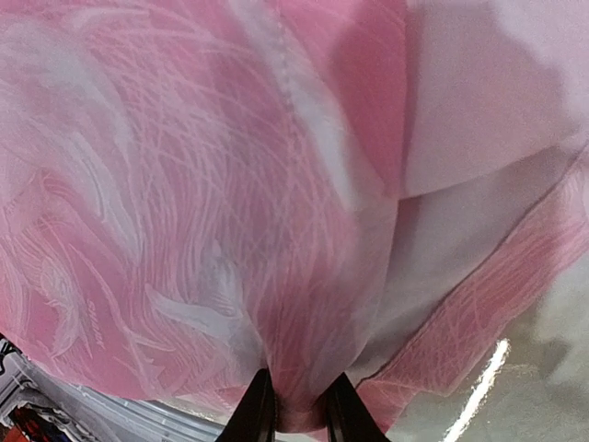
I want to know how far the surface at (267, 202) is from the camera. 7.0 centimeters
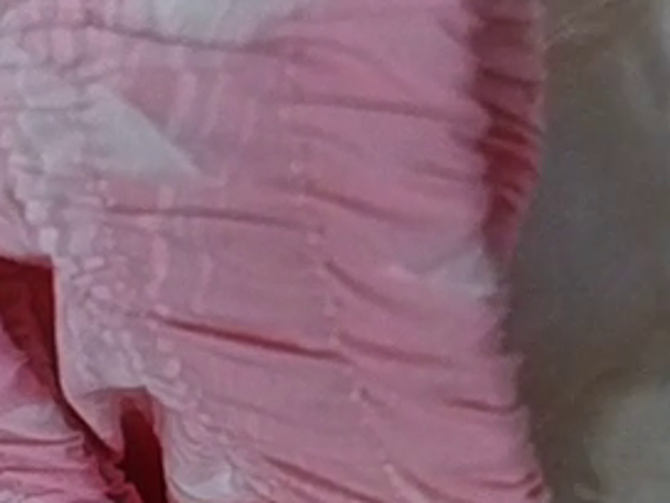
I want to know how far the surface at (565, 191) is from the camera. 11.6 centimeters
